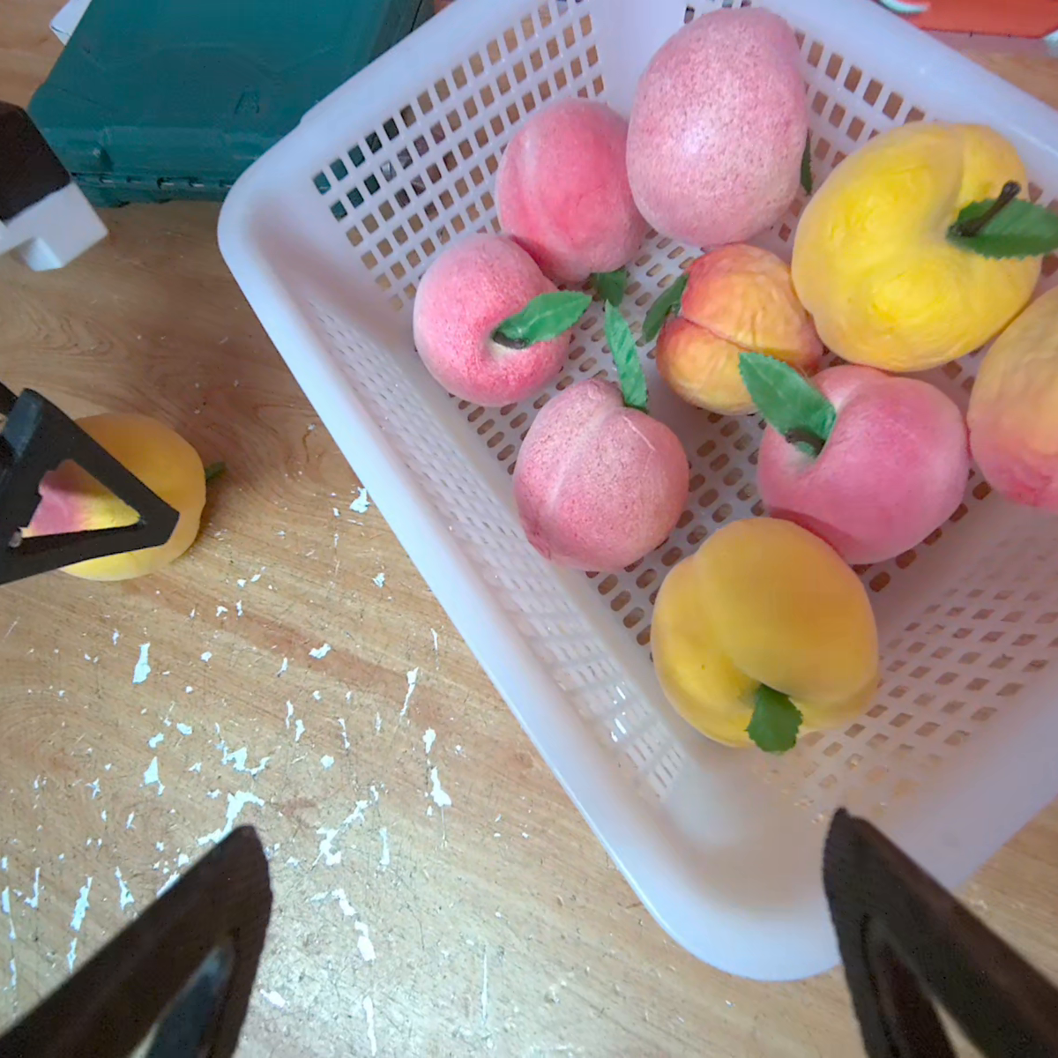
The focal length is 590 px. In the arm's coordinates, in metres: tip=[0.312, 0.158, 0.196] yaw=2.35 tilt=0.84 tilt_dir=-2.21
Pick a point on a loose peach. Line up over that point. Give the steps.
Loose peach: pixel (151, 469)
Spot straight below the gripper: (595, 816)
Gap right in the picture ~ -0.216 m
Gap up in the picture ~ 0.134 m
Picture right, in the arm's axes = (cos(yaw), sin(yaw)) = (cos(2.35), sin(2.35)) = (-0.703, 0.711)
Picture up, in the arm's axes = (-sin(yaw), cos(yaw)) = (-0.711, -0.703)
Move = gap right * picture right + gap up * picture up = -0.216 * (-0.703, 0.711) + 0.134 * (-0.711, -0.703) = (0.057, -0.248) m
Goal = tip + move = (0.312, 0.158) + (0.057, -0.248) = (0.369, -0.090) m
Length of the move = sqrt(0.057**2 + (-0.248)**2) = 0.254 m
Already lined up (within 0.02 m)? 0.254 >= 0.02, so no
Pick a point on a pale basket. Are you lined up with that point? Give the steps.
Pale basket: pixel (259, 267)
Spot straight below the gripper: (595, 816)
Gap right in the picture ~ -0.138 m
Gap up in the picture ~ 0.194 m
Picture right, in the arm's axes = (cos(yaw), sin(yaw)) = (cos(2.35), sin(2.35)) = (-0.703, 0.711)
Picture up, in the arm's axes = (-sin(yaw), cos(yaw)) = (-0.711, -0.703)
Move = gap right * picture right + gap up * picture up = -0.138 * (-0.703, 0.711) + 0.194 * (-0.711, -0.703) = (-0.041, -0.234) m
Goal = tip + move = (0.312, 0.158) + (-0.041, -0.234) = (0.271, -0.076) m
Length of the move = sqrt((-0.041)**2 + (-0.234)**2) = 0.238 m
Lined up (within 0.02 m)? 0.238 >= 0.02, so no
